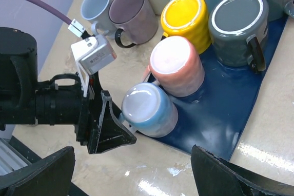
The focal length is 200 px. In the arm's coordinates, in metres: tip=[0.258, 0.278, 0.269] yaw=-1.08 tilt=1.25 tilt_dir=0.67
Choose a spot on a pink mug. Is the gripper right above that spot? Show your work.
Pink mug: at (177, 64)
Where the gripper would land: (201, 175)
Gap right in the picture ≈ -0.002 m
Gap up in the picture ≈ 0.172 m
Picture right, in the arm's axes = (cos(yaw), sin(yaw)) = (cos(-1.08), sin(-1.08)) = (0.471, -0.882)
Picture up, in the arm's axes = (-sin(yaw), cos(yaw)) = (0.882, 0.471)
Move = gap right · picture right + gap up · picture up = -0.002 · (0.471, -0.882) + 0.172 · (0.882, 0.471) = (0.151, 0.083) m
New position = tip + move = (0.258, 0.278) + (0.151, 0.083) = (0.409, 0.361) m
Distance to move = √(0.151² + 0.083²) = 0.172 m
Lined up (within 0.02 m)? 0.172 ≥ 0.02, so no
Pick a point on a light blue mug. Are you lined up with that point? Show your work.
Light blue mug: at (150, 110)
Where the gripper would land: (201, 175)
Gap right in the picture ≈ -0.054 m
Gap up in the picture ≈ 0.101 m
Picture right, in the arm's axes = (cos(yaw), sin(yaw)) = (cos(-1.08), sin(-1.08)) = (0.471, -0.882)
Picture up, in the arm's axes = (-sin(yaw), cos(yaw)) = (0.882, 0.471)
Move = gap right · picture right + gap up · picture up = -0.054 · (0.471, -0.882) + 0.101 · (0.882, 0.471) = (0.064, 0.095) m
New position = tip + move = (0.258, 0.278) + (0.064, 0.095) = (0.322, 0.373) m
Distance to move = √(0.064² + 0.095²) = 0.115 m
Lined up (within 0.02 m)? 0.115 ≥ 0.02, so no
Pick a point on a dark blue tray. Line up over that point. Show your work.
Dark blue tray: at (222, 113)
Where the gripper would land: (201, 175)
Gap right in the picture ≈ 0.049 m
Gap up in the picture ≈ 0.109 m
Picture right, in the arm's axes = (cos(yaw), sin(yaw)) = (cos(-1.08), sin(-1.08)) = (0.471, -0.882)
Picture up, in the arm's axes = (-sin(yaw), cos(yaw)) = (0.882, 0.471)
Move = gap right · picture right + gap up · picture up = 0.049 · (0.471, -0.882) + 0.109 · (0.882, 0.471) = (0.119, 0.008) m
New position = tip + move = (0.258, 0.278) + (0.119, 0.008) = (0.377, 0.286) m
Distance to move = √(0.119² + 0.008²) = 0.119 m
Lined up to begin with (within 0.02 m)? 0.119 ≥ 0.02, so no
